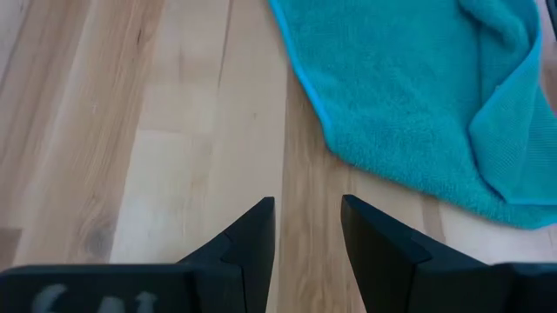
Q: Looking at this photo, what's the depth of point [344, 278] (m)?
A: 0.160
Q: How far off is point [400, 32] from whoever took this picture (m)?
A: 0.218
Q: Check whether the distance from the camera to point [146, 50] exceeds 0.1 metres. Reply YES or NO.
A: YES.
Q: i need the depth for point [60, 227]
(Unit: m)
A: 0.145
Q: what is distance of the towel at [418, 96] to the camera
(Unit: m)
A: 0.199
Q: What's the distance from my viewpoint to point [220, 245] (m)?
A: 0.066
